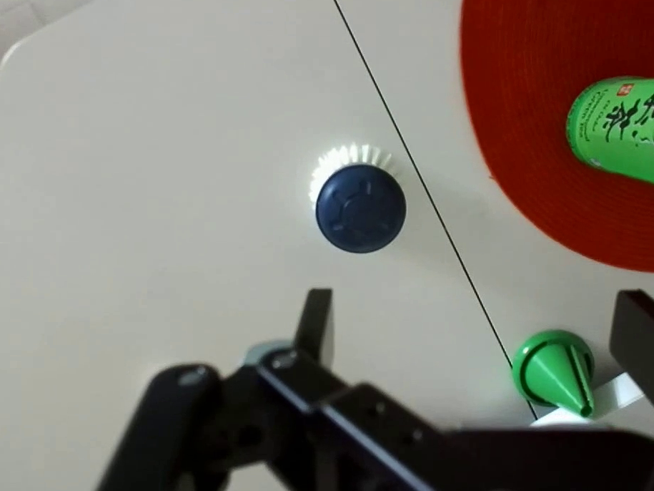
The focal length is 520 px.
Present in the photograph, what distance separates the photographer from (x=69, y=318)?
438 mm

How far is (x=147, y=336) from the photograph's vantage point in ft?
1.439

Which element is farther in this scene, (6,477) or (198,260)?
(6,477)

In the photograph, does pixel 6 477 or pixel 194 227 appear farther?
pixel 6 477

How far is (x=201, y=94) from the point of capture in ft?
1.269

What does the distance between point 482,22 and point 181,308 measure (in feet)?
1.030

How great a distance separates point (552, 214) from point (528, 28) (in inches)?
5.45

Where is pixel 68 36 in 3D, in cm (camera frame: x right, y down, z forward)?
(-17.7, -14.3, 38.1)

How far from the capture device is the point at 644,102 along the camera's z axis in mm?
284

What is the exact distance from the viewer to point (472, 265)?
41.1 centimetres

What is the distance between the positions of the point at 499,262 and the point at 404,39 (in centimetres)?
18.5

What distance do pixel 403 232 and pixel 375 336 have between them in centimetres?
9.1

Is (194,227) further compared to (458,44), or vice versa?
(194,227)

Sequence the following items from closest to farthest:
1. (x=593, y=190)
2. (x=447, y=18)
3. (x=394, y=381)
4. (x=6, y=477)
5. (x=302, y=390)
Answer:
(x=302, y=390), (x=447, y=18), (x=593, y=190), (x=394, y=381), (x=6, y=477)

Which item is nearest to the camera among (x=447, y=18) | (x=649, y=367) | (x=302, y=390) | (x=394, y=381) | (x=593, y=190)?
(x=302, y=390)

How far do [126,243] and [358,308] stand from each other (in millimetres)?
185

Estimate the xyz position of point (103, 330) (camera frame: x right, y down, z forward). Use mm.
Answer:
(-177, 68, 439)

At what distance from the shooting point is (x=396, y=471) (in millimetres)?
77

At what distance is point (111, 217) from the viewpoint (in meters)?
0.414

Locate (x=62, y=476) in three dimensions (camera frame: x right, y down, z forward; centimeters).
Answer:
(-22.7, 19.9, 47.7)

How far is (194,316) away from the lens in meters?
0.432

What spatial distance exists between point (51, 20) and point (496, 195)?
1.036 m

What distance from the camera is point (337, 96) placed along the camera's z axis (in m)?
0.383
